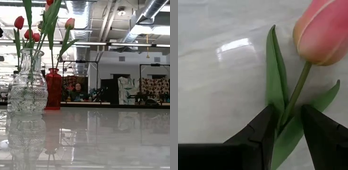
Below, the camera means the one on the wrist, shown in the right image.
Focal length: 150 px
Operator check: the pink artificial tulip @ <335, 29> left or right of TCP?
right

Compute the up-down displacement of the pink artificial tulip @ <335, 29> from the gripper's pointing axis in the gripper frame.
2.2in up

